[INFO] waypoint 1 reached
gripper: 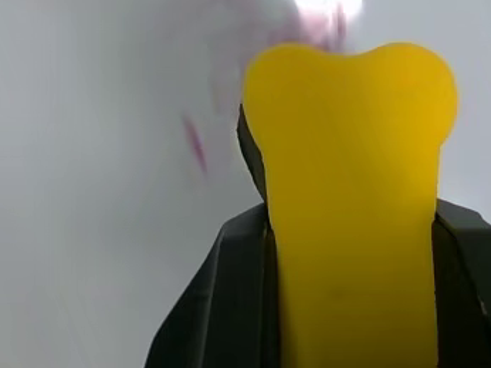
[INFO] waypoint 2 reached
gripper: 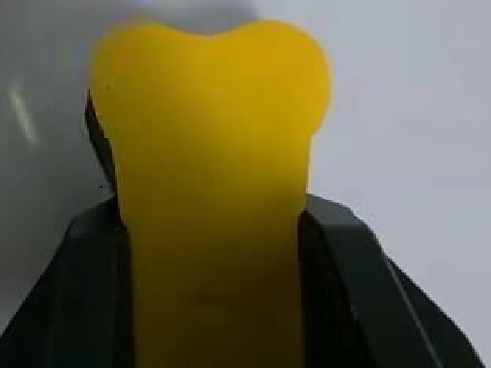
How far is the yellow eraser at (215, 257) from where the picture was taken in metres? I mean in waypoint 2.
About 0.083 meters.
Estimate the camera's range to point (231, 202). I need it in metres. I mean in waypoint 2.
The depth is 0.084 meters.
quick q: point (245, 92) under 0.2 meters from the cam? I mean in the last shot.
yep
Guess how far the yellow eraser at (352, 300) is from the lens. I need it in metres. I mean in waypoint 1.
Close to 0.080 meters.
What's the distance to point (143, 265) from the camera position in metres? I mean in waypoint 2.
That's 0.081 meters.
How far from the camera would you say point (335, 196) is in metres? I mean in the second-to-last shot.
I'd say 0.080 meters.
